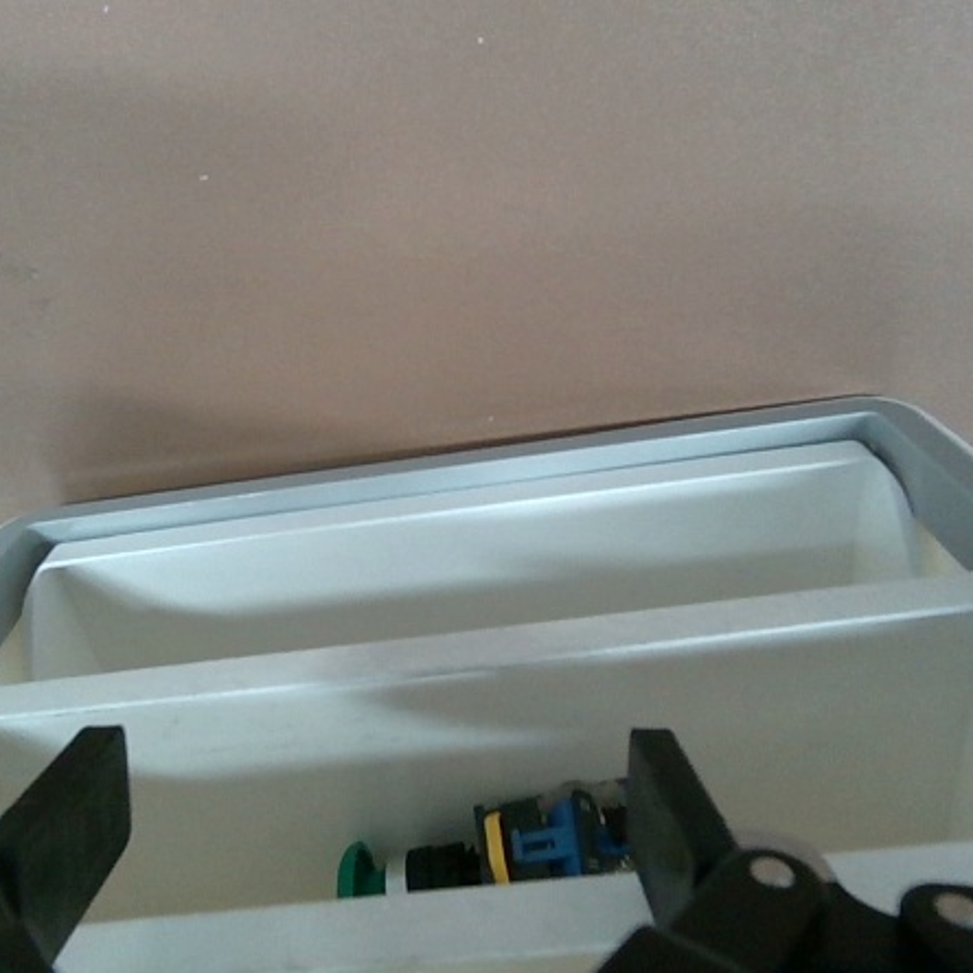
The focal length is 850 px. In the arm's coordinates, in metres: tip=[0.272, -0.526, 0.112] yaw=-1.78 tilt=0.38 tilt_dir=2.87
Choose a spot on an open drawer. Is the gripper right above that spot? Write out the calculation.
Open drawer: pixel (491, 667)
Where the gripper would land: (378, 777)
Offset right in the picture ≈ 0.023 m
Offset up in the picture ≈ 0.001 m
Picture right, in the arm's axes = (cos(yaw), sin(yaw)) = (cos(-1.78), sin(-1.78)) = (-0.208, -0.978)
Picture up, in the arm's axes = (-sin(yaw), cos(yaw)) = (0.978, -0.208)
Move = offset right × picture right + offset up × picture up = 0.023 × (-0.208, -0.978) + 0.001 × (0.978, -0.208) = (-0.004, -0.023) m
Target = tip + move = (0.272, -0.526) + (-0.004, -0.023) = (0.268, -0.549) m
Distance to move = √((-0.004)² + (-0.023)²) = 0.023 m
Lined up (within 0.02 m)? 0.023 ≥ 0.02, so no
